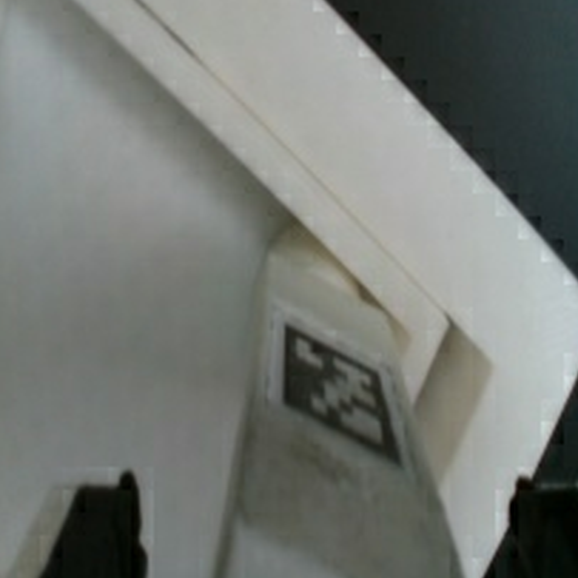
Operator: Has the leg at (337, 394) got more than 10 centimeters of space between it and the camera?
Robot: No.
